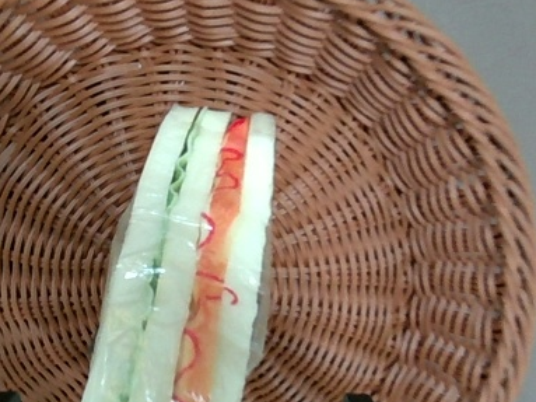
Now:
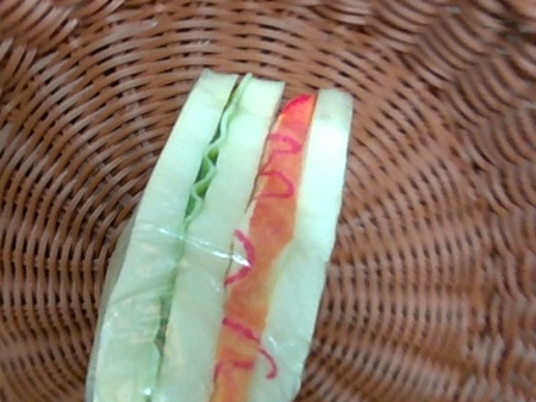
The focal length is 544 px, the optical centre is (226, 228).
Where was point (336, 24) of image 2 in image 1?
[287, 73]
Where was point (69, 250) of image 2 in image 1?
[61, 251]
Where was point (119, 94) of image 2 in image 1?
[109, 122]
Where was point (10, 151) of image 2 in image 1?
[13, 166]
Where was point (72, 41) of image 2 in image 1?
[70, 77]
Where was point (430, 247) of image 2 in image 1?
[361, 255]
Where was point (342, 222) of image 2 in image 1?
[289, 231]
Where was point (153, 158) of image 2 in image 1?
[135, 176]
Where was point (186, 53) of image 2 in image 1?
[165, 91]
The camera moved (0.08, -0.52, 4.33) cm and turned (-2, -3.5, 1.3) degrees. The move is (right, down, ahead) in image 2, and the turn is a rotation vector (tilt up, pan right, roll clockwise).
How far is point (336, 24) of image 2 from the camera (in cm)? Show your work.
In image 1: (287, 73)
Lens distortion: small
With the camera's turn undone = (287, 73) rotated by (2, 3.5, -1.3) degrees = (318, 49)
Parallax in y = 49 - 24 = 25 px
Pixels from centre = 49 - 228 = -179 px
Depth = (focal length * move down - pixels from centre * move ahead) / parallax = (544 * (-0.52) - (-179) * 4.33) / 25 = (-282.88 - (-775.07)) / 25 = 492.19 / 25 = 19.7 cm
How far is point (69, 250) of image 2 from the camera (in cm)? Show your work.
In image 1: (61, 251)
Lens distortion: small
With the camera's turn undone = (61, 251) rotated by (2, 3.5, -1.3) degrees = (97, 235)
Parallax in x = 97 - 69 = 28 px
Pixels from centre = 97 - 226 = -129 px
Depth = (focal length * move right - pixels from centre * move ahead) / parallax = (544 * 0.08 - (-129) * 4.33) / 28 = (43.52 - (-558.57)) / 28 = 602.09 / 28 = 21.5 cm
